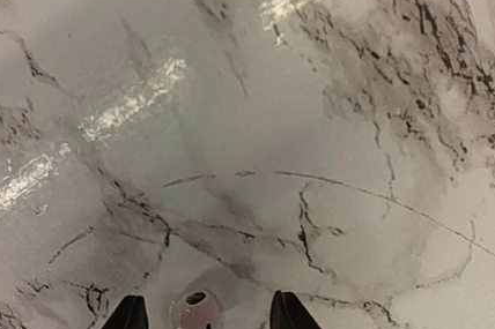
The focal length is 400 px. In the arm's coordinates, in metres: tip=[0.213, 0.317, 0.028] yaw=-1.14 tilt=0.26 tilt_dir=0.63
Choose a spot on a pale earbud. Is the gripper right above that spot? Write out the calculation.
Pale earbud: at (194, 311)
Going straight down, the gripper lands at: (213, 274)
Gap right in the image ≈ -0.006 m
Gap up in the image ≈ -0.008 m
Image right, in the arm's axes = (cos(yaw), sin(yaw)) = (cos(-1.14), sin(-1.14)) = (0.418, -0.909)
Image up, in the arm's axes = (-sin(yaw), cos(yaw)) = (0.909, 0.418)
Move = gap right × image right + gap up × image up = -0.006 × (0.418, -0.909) + (-0.008) × (0.909, 0.418) = (-0.010, 0.002) m
New position = tip + move = (0.213, 0.317) + (-0.010, 0.002) = (0.203, 0.319) m
Distance to move = √((-0.010)² + 0.002²) = 0.010 m
Lined up (within 0.02 m)? 0.010 < 0.02, so yes
